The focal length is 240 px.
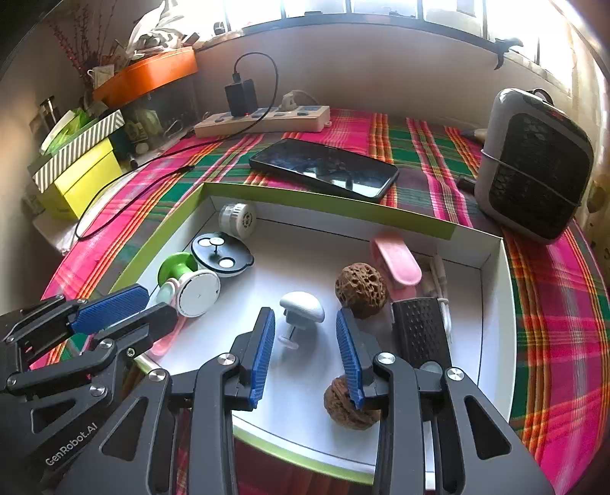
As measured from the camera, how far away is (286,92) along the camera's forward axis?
1.396 feet

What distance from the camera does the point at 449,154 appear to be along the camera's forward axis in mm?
269

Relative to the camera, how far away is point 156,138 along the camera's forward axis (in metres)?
0.411

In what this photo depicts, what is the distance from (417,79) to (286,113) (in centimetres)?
27.0

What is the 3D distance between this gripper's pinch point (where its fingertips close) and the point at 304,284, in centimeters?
3.2

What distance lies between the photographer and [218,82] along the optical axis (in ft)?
1.408

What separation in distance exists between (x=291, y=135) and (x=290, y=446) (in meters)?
0.364

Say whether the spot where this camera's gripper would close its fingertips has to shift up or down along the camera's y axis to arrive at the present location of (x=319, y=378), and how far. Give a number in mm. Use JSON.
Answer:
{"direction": "down", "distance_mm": 31}

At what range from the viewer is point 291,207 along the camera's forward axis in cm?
17.1

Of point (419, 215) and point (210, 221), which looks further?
point (210, 221)

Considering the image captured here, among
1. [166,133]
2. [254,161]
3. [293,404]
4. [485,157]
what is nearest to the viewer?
[293,404]

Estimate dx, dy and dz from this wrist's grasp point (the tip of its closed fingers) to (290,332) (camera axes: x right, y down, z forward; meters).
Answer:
(-0.009, 0.009, 0.006)

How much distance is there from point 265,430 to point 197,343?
0.070 m

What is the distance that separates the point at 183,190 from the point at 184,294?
18.6cm

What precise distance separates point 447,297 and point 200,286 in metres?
0.154

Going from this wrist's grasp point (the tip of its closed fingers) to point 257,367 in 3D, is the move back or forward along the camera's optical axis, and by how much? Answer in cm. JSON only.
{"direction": "back", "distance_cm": 5.1}

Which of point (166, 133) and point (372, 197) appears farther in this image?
point (166, 133)

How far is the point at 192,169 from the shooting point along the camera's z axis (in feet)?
0.970

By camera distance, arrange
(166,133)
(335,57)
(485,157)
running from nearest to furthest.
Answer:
(485,157) < (335,57) < (166,133)

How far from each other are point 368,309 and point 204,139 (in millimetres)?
424

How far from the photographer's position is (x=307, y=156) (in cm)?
25.1

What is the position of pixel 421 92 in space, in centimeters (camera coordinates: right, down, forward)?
(23.2, -32.1, 33.4)

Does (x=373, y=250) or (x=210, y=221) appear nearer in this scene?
(x=373, y=250)

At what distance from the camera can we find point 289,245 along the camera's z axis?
178 mm

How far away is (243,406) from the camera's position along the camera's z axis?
2.60 inches

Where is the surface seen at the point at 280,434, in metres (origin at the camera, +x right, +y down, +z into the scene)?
(-0.012, 0.094, 0.097)

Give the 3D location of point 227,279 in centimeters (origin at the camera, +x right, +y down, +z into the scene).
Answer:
(-5.5, 1.7, 16.4)
